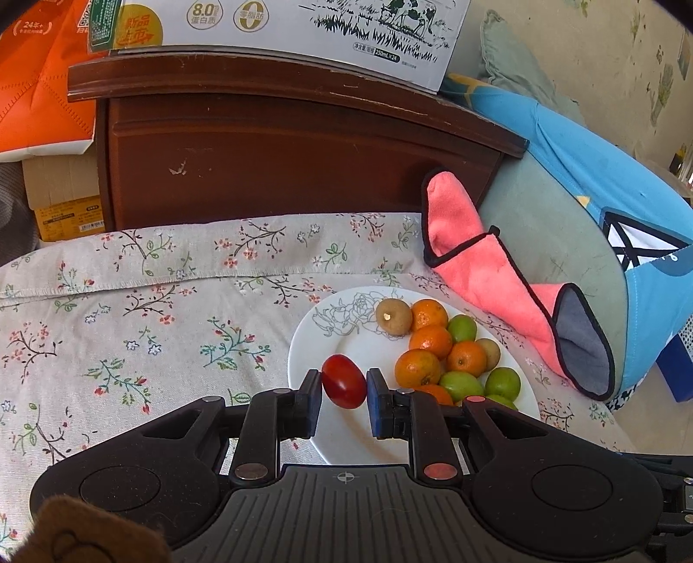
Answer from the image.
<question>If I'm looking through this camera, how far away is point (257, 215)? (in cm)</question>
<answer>Somewhere near 29 cm.</answer>
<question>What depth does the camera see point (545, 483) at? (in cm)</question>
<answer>Estimated at 5 cm.</answer>
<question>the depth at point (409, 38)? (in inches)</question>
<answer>Its depth is about 10 in.</answer>
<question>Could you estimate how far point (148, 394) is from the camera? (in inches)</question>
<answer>That's 7 in.</answer>
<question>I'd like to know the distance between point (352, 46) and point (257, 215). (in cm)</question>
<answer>They're about 19 cm apart.</answer>
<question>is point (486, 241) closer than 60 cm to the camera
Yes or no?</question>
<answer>yes</answer>
